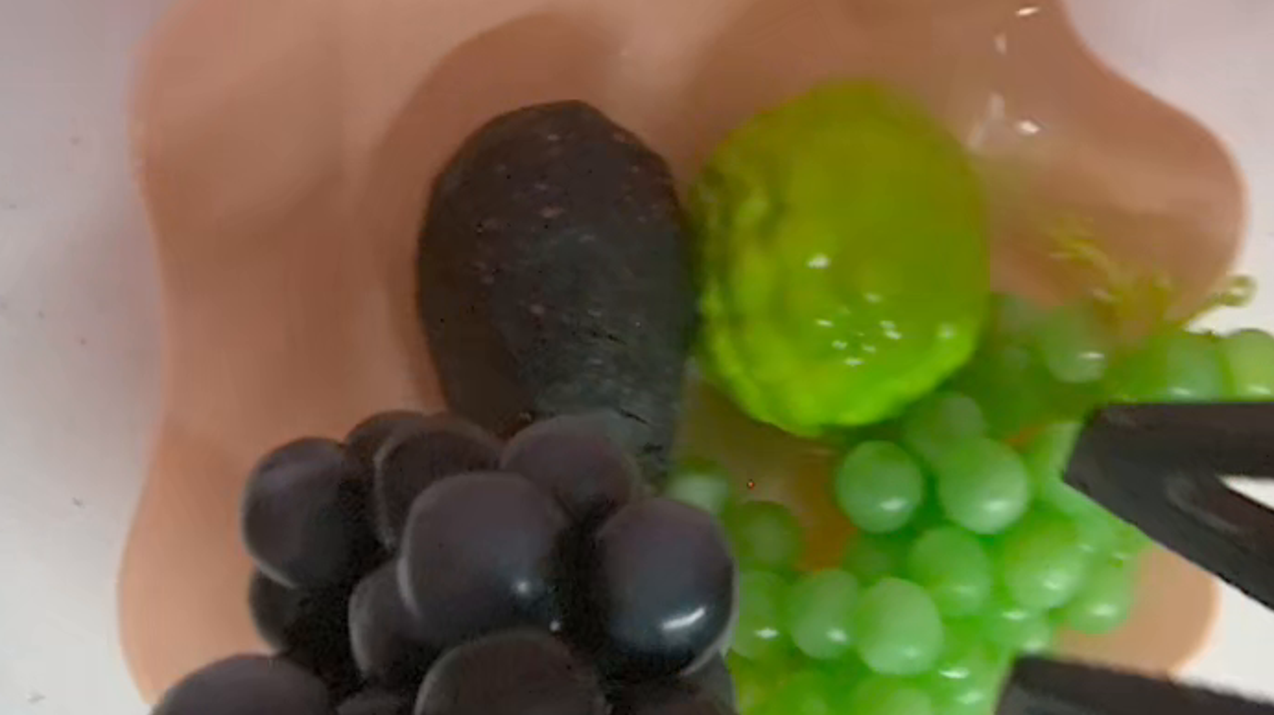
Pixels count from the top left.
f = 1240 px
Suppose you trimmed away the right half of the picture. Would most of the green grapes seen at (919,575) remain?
no
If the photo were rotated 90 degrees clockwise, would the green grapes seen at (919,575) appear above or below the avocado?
below
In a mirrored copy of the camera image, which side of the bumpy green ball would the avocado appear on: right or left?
right
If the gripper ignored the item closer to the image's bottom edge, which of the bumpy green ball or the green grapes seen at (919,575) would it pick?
the bumpy green ball
